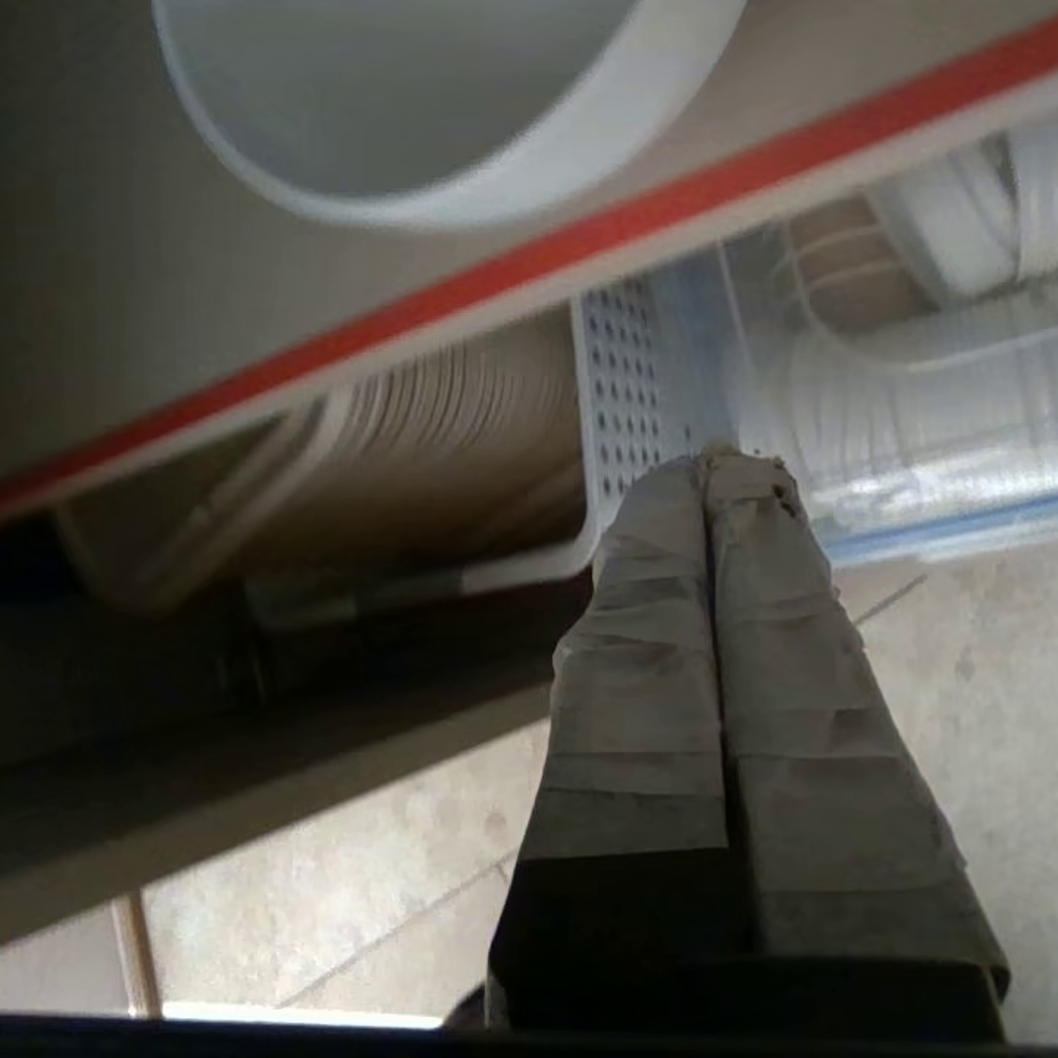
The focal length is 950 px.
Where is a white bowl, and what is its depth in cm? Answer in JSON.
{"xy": [409, 112], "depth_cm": 17.8}
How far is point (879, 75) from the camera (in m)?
0.18
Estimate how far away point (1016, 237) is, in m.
0.36
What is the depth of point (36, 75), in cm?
29.2
